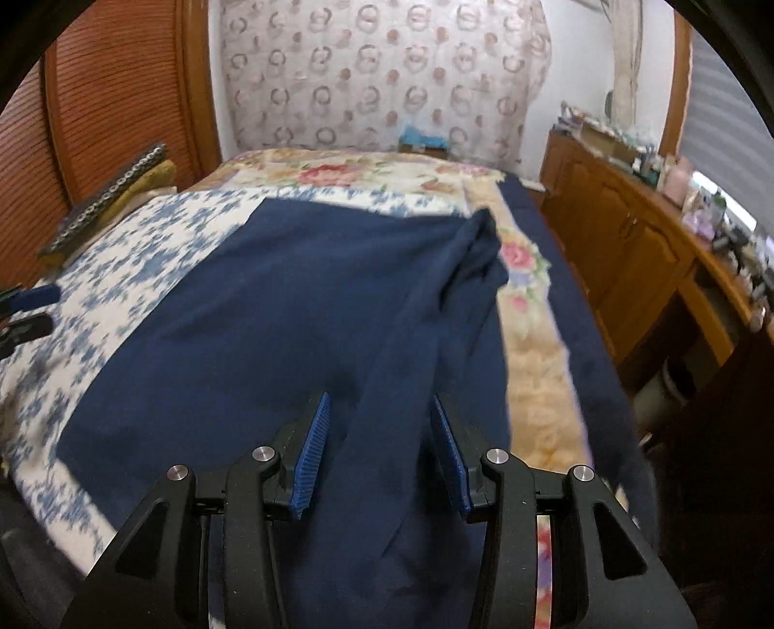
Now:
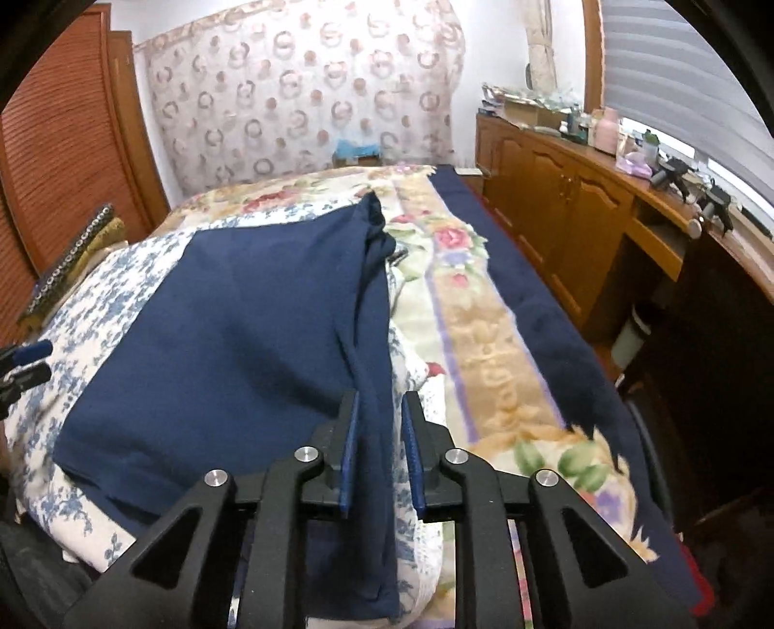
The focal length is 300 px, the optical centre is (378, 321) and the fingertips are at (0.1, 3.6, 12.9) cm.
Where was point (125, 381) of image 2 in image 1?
[152, 362]
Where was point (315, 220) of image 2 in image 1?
[409, 217]
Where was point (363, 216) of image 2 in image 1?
[472, 229]
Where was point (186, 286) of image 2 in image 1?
[242, 259]
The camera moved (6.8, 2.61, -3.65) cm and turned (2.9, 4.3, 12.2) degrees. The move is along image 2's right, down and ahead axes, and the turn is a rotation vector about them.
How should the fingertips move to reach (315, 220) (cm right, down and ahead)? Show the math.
Match in image 1: (409, 217)
Lens distortion: too large to triangulate
Depth by eye ≈ 30.4 cm
Right of the camera ≈ -6.9 cm
Down from the camera ≈ -10.9 cm
From the fingertips = (right, down, depth) - fingertips = (-6.9, -10.9, 30.4) - (0.1, 3.6, 12.9) = (-7.0, -14.5, 17.5) cm
Between the fingers? no
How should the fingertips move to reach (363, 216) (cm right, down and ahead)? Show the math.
Match in image 1: (472, 229)
Lens distortion: too large to triangulate
Depth by eye ≈ 27.8 cm
Right of the camera ≈ -1.5 cm
Down from the camera ≈ -10.2 cm
From the fingertips = (right, down, depth) - fingertips = (-1.5, -10.2, 27.8) - (0.1, 3.6, 12.9) = (-1.6, -13.8, 14.9) cm
Between the fingers? no
